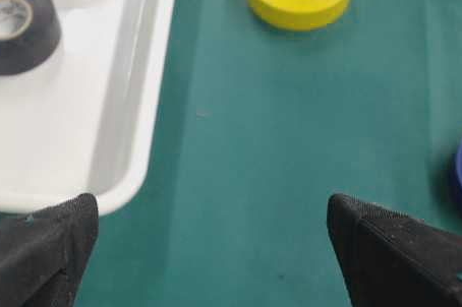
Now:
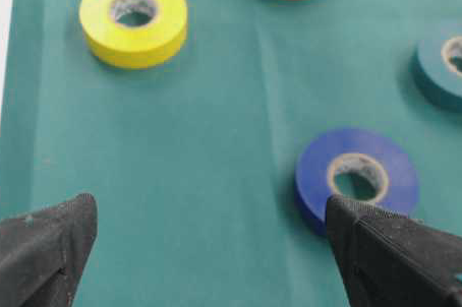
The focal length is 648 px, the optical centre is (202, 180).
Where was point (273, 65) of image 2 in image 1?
[438, 41]
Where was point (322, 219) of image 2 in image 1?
out of view
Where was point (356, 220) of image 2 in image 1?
on the gripper
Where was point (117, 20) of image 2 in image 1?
out of view
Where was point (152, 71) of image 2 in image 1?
[311, 35]
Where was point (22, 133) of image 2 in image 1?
[177, 84]
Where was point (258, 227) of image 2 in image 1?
[408, 208]
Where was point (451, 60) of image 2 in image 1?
out of view
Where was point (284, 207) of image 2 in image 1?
[436, 191]
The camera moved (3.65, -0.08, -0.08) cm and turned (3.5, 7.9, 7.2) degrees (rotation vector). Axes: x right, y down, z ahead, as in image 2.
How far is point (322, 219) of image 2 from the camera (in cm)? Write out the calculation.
Match in image 1: out of view, so can't triangulate
Depth by eye: about 38.2 cm
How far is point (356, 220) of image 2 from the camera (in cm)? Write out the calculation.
Match in image 1: it moves with the camera, so can't triangulate
Depth by eye: about 14.0 cm
